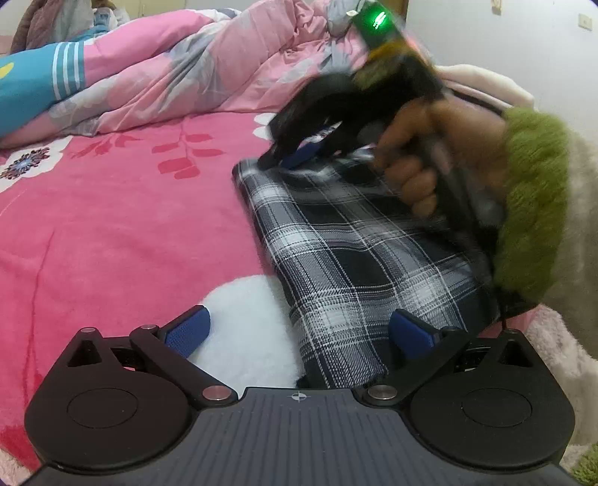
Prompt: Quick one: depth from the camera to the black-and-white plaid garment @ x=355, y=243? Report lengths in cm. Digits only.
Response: 17.2

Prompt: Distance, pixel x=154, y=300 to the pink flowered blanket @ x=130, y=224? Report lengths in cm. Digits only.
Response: 9.2

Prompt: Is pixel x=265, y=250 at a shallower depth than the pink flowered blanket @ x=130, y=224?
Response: Yes

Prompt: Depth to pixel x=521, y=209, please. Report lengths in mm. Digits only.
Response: 112

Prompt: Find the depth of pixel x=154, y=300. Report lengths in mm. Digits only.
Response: 148

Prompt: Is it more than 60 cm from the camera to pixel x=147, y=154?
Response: No

